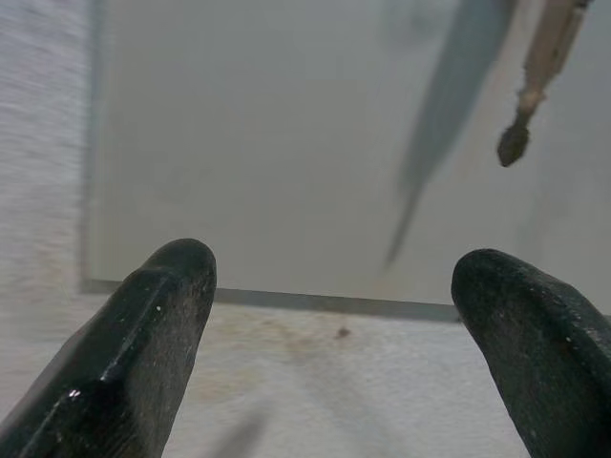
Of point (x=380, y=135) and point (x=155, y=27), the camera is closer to point (x=155, y=27).
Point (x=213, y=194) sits 11.5 cm from the camera.
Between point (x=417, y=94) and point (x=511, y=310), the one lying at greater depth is point (x=417, y=94).
